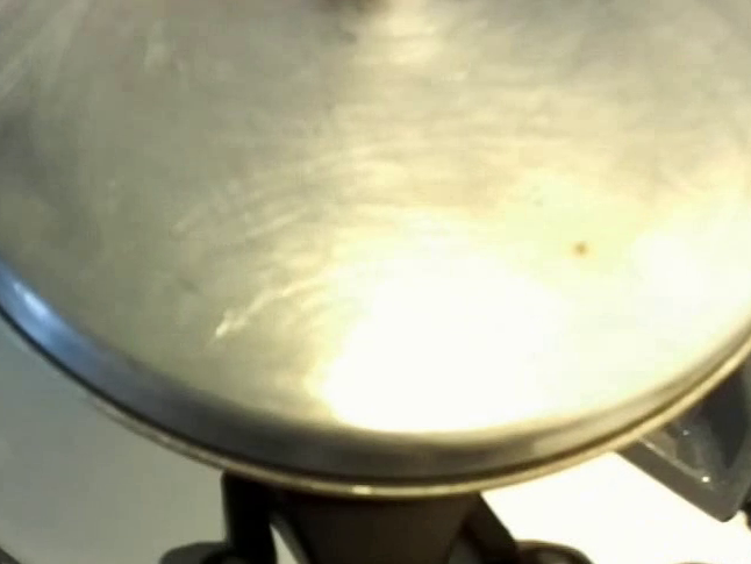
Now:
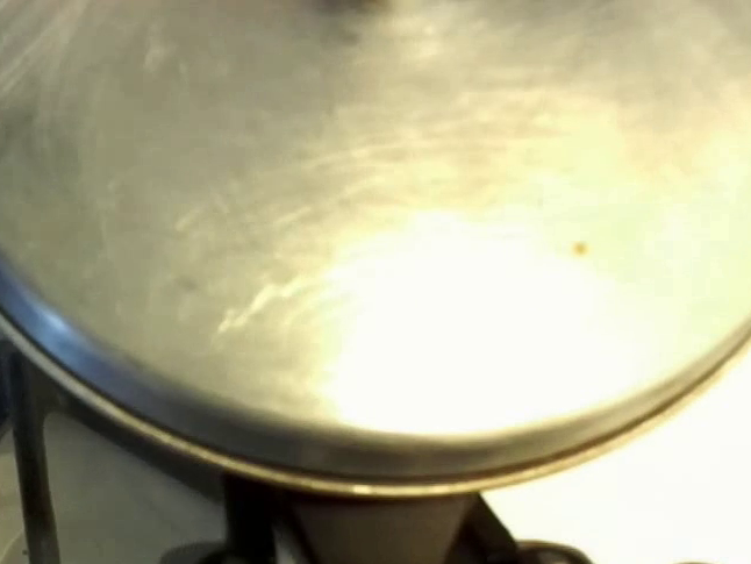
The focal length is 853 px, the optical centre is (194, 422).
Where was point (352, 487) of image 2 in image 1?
moved
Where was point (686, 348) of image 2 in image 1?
moved
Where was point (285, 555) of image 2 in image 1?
moved
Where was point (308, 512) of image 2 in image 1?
moved
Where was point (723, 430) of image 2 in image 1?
out of view
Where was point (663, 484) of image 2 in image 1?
out of view
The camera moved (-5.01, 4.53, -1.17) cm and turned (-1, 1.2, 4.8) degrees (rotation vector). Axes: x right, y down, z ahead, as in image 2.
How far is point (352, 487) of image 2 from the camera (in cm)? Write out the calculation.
In image 1: it moved, so can't triangulate
Depth ≈ 11.9 cm
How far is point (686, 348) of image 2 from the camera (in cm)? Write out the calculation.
In image 1: it moved, so can't triangulate
Depth ≈ 11.7 cm
